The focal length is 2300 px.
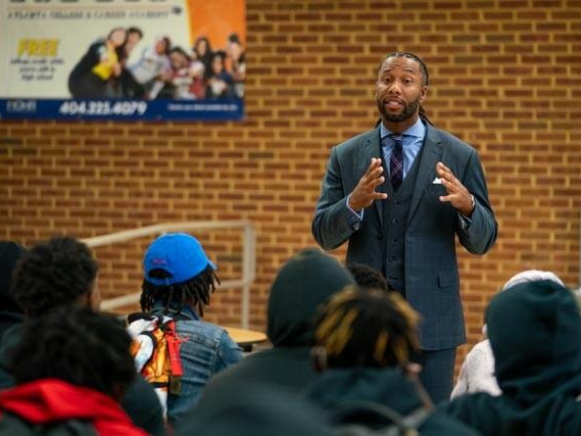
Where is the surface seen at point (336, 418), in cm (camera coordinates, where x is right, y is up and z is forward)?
(8, -34, 391)

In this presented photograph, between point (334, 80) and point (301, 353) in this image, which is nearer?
point (301, 353)

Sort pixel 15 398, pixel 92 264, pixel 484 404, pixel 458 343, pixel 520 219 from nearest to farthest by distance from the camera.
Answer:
pixel 15 398, pixel 484 404, pixel 92 264, pixel 458 343, pixel 520 219

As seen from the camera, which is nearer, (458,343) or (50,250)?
(50,250)

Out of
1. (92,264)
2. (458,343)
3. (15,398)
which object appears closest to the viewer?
(15,398)

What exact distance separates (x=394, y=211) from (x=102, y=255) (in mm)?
9048

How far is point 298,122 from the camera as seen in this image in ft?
56.0

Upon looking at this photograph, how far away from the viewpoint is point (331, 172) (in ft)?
30.3

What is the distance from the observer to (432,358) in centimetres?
873

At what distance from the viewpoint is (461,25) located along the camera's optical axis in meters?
16.5

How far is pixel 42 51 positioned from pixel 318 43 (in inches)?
87.7

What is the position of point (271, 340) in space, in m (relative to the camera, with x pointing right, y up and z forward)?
(-0.05, -0.29, 5.45)

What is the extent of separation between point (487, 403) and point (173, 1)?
11918 mm

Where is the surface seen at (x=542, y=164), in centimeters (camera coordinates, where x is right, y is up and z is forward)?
(180, 38, 1643)

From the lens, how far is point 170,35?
17.2m

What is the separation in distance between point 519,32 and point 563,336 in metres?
11.1

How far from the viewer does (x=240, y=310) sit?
1741cm

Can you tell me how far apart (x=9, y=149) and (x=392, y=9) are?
130 inches

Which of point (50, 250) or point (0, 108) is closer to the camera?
point (50, 250)

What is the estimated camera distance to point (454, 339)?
881 centimetres

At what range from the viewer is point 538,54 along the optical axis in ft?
53.6

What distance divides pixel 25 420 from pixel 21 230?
13.3m

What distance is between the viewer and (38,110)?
58.2 ft
